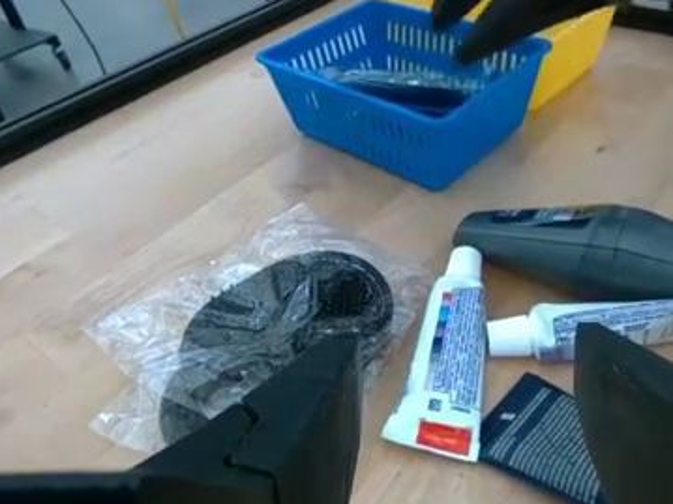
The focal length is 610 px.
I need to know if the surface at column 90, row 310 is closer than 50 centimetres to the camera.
Yes.
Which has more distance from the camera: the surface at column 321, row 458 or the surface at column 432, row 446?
The surface at column 432, row 446.
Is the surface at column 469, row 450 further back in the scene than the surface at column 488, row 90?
No.
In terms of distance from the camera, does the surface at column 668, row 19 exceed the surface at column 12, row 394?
Yes.
